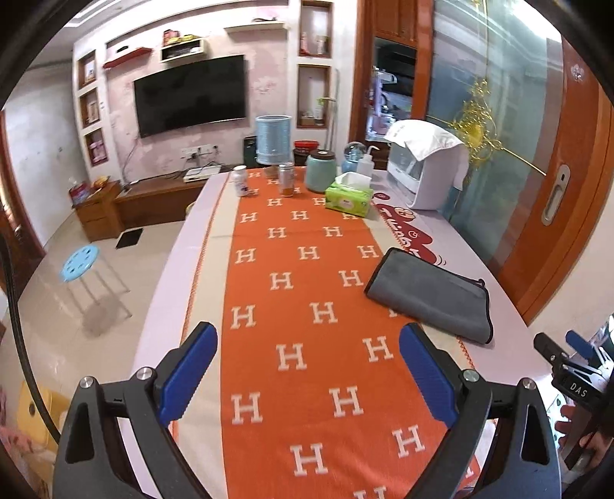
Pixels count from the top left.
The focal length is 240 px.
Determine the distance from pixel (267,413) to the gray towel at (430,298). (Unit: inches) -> ~15.1 in
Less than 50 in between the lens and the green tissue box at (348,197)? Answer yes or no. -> yes
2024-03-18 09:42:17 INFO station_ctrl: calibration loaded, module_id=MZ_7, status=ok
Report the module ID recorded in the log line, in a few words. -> The module ID is MZ_7.
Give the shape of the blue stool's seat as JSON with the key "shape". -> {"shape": "round"}
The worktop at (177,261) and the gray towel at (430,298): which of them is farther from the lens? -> the worktop
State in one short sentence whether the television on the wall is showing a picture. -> The television's screen is dark, with no picture showing.
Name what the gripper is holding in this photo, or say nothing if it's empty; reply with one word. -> Nothing
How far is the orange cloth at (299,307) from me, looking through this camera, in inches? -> ~17.4 in
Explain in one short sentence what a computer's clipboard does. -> It temporarily stores copied or cut data so that it can be pasted elsewhere.
